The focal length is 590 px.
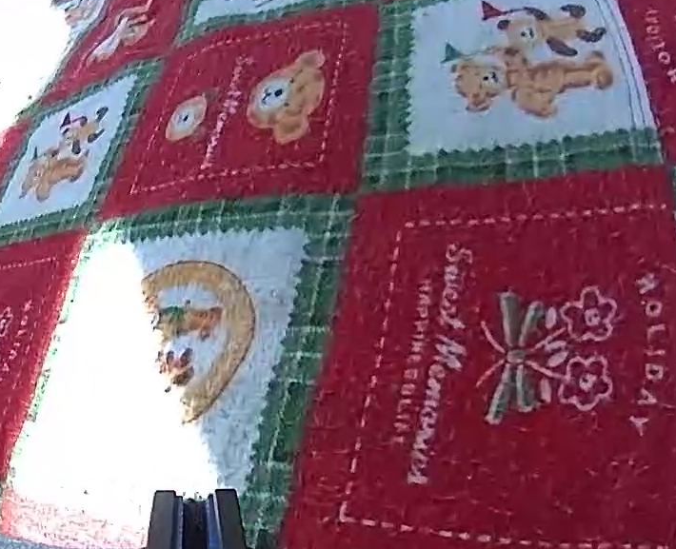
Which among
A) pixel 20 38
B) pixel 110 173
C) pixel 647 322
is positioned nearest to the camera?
pixel 647 322

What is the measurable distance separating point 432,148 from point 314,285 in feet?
0.167

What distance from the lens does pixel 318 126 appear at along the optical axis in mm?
180

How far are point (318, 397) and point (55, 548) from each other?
0.265 ft

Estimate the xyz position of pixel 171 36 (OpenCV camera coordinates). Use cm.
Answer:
(-7.1, -11.3, 25.1)

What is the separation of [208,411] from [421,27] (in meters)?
0.144

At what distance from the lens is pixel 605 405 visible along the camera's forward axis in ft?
0.356

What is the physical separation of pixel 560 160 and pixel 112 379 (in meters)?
0.137

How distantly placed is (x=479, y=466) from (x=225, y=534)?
52 mm

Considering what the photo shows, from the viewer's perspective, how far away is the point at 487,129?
15.6 cm

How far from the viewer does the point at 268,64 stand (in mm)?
207

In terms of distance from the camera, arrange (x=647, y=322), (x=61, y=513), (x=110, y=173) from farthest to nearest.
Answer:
(x=110, y=173) > (x=61, y=513) > (x=647, y=322)

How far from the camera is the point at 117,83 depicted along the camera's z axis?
0.248 m

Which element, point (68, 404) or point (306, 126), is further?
point (306, 126)

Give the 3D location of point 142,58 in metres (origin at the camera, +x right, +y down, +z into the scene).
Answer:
(-0.086, -0.104, 0.252)

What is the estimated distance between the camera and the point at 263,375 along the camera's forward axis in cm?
14.2

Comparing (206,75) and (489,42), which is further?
(206,75)

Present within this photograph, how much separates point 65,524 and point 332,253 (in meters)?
0.106

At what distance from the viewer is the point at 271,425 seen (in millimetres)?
134

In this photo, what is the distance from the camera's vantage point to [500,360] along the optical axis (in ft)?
0.402

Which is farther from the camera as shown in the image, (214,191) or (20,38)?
(20,38)

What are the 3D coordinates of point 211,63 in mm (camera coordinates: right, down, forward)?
(-46, -86, 221)

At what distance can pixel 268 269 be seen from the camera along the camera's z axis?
158 millimetres
